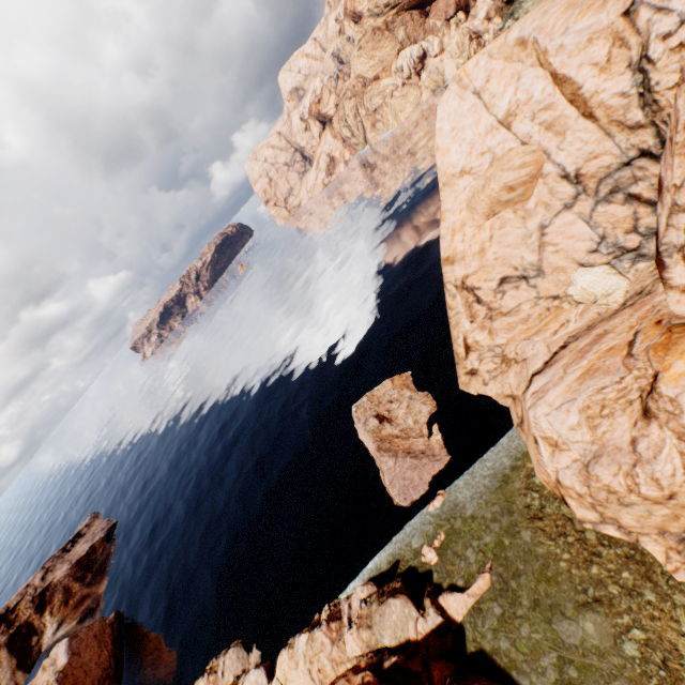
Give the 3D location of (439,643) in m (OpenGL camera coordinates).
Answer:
(5.48, -17.06, -19.39)

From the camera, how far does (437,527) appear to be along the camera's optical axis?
25516mm

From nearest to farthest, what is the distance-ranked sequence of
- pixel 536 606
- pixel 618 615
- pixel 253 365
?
pixel 618 615 < pixel 536 606 < pixel 253 365

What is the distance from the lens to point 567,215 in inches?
905

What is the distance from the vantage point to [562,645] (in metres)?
15.6

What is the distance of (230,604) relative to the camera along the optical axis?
3656cm

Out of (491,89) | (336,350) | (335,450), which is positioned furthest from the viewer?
(336,350)

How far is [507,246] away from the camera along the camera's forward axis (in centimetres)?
2764

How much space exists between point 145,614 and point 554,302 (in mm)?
61944

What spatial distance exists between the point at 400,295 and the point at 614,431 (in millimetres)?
35359

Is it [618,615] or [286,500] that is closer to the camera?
[618,615]

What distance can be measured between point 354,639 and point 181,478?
53583 mm

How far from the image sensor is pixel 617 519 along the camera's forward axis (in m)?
16.5

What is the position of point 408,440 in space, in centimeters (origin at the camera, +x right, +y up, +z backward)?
(620, -923, -3228)

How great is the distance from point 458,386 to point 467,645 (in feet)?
63.4

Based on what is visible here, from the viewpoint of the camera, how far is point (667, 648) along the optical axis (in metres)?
13.4

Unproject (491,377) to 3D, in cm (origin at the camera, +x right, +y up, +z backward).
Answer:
(1295, -302, -2970)

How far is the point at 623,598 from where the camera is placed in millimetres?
15211

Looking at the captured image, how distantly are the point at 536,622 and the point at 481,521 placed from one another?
6343mm

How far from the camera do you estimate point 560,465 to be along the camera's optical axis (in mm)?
18688

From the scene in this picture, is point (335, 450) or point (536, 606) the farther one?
point (335, 450)

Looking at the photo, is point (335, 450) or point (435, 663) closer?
point (435, 663)

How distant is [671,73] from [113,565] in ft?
296
